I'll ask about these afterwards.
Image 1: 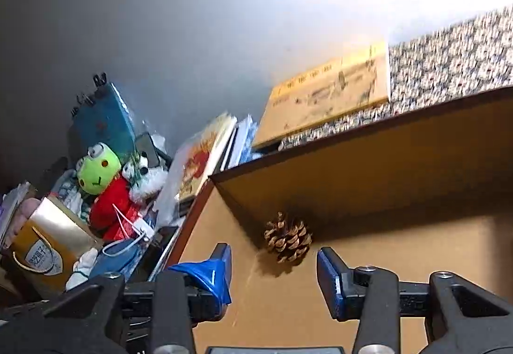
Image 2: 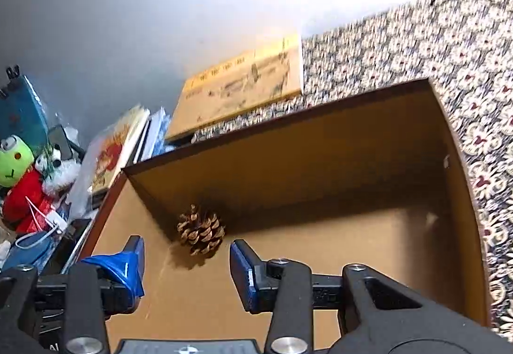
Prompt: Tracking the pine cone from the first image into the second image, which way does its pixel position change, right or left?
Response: left

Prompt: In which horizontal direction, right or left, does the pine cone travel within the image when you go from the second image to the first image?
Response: right

